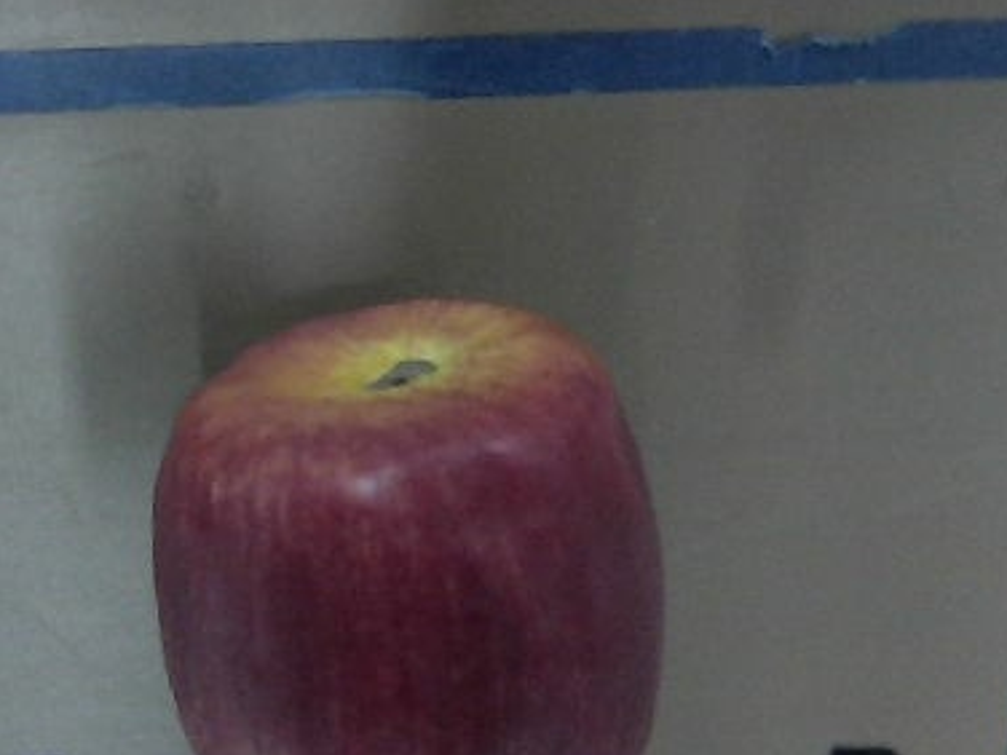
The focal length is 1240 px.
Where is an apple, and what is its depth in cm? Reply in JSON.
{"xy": [408, 560], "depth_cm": 15.2}
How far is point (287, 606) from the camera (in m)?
0.15
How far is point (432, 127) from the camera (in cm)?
20.4
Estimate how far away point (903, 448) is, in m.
0.23
